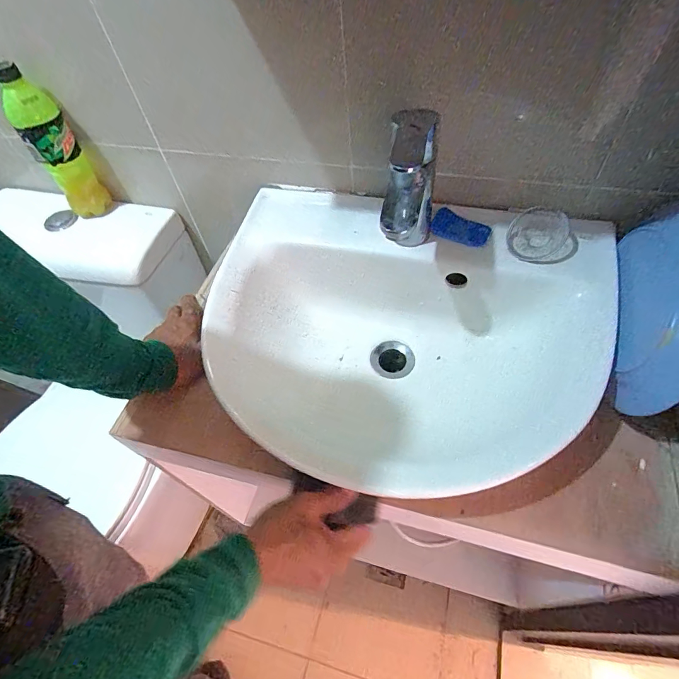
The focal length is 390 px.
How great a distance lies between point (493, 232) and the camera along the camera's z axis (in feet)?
1.659

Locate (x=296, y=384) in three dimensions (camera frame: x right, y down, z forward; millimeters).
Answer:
(-55, 58, 508)

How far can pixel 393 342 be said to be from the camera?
0.580 metres

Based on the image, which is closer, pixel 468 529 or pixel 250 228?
pixel 468 529

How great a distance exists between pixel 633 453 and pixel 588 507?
0.083 m

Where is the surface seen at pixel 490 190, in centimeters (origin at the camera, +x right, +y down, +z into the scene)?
(18.9, -18.7, 49.2)

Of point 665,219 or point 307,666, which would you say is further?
point 307,666

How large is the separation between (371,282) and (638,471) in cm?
38.1

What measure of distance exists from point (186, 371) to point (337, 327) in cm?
21.9

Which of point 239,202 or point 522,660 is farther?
point 522,660

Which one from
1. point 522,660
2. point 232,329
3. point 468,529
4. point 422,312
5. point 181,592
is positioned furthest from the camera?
point 522,660

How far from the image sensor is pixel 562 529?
0.380m

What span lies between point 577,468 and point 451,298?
250mm

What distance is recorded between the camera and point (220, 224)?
692 millimetres

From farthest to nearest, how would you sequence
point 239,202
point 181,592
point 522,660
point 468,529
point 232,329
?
point 522,660 > point 239,202 > point 232,329 > point 468,529 > point 181,592

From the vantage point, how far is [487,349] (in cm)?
52.7

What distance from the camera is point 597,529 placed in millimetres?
377

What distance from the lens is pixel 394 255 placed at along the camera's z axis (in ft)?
1.710

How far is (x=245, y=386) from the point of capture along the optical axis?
1.532 ft

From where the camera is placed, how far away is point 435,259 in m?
0.506

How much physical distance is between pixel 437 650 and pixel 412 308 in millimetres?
863

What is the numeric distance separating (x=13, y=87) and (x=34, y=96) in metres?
0.023

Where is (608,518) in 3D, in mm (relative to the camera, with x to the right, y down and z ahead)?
(269, 178, 382)
